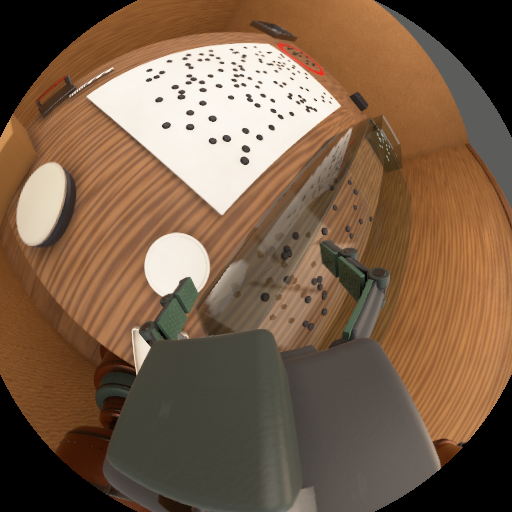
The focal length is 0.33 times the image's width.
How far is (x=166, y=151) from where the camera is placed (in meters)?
0.28

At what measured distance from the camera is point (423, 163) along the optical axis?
1041mm

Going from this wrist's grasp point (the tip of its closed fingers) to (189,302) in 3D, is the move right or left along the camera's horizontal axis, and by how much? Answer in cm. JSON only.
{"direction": "left", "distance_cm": 6.6}

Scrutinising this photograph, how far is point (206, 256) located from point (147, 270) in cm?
11.1

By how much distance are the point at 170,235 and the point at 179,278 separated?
77mm

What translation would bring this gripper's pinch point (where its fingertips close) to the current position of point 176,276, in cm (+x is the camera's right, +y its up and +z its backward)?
(-13.9, -2.1, -10.4)

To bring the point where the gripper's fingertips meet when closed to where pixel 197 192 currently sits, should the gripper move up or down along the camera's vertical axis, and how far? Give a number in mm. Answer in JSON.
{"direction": "up", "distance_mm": 145}

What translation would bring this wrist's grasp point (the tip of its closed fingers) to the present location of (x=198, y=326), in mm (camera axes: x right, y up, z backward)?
(-121, -135, -154)

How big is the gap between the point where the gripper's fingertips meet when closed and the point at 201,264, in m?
0.16

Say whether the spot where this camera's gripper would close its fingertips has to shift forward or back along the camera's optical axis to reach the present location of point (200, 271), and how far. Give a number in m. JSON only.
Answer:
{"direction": "forward", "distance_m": 0.123}

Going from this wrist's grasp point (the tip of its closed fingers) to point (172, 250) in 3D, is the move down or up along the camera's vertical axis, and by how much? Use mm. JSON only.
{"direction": "up", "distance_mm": 24}

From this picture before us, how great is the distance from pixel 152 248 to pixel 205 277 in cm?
10.9

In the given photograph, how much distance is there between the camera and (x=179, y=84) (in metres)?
0.27

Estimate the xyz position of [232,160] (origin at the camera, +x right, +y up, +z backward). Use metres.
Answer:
(-0.054, 0.221, -0.349)

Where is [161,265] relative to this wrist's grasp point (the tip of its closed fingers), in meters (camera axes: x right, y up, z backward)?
(-0.164, -0.002, -0.092)

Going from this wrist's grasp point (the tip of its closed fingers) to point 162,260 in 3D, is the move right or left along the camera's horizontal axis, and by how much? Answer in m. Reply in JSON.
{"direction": "left", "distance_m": 0.162}

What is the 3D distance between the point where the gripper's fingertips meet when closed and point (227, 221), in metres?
0.21

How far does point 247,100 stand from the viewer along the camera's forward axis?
1.187 ft

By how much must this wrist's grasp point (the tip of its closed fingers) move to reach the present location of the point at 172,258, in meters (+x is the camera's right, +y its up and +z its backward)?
(-0.145, 0.010, -0.101)

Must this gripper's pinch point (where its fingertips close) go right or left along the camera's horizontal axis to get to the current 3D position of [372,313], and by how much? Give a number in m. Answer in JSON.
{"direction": "right", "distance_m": 0.062}
